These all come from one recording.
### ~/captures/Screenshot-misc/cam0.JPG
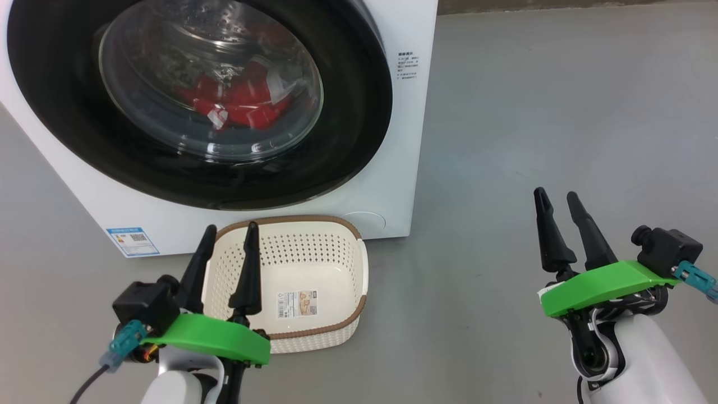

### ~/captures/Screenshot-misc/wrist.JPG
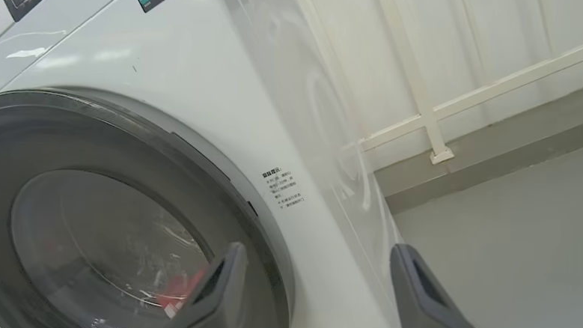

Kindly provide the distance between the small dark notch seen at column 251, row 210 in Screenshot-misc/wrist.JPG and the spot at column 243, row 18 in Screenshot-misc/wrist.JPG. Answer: Around 7.4 in, point to point.
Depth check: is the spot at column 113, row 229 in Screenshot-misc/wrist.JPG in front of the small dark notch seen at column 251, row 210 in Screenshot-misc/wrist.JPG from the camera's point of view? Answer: No.
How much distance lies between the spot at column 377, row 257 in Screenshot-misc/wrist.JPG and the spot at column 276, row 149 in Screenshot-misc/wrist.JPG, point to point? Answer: That's roughly 9.8 in.
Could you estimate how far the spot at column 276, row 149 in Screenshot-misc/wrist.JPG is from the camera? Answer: Close to 15.1 in.
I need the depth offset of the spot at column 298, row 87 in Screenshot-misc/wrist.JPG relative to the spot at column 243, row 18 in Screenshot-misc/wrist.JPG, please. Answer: By about 4.1 in.
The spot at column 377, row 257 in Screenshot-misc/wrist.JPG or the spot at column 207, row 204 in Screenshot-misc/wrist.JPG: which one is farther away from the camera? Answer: The spot at column 377, row 257 in Screenshot-misc/wrist.JPG sits farther back.
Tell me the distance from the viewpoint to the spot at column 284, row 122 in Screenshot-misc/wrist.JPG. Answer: Maybe 14.8 in.
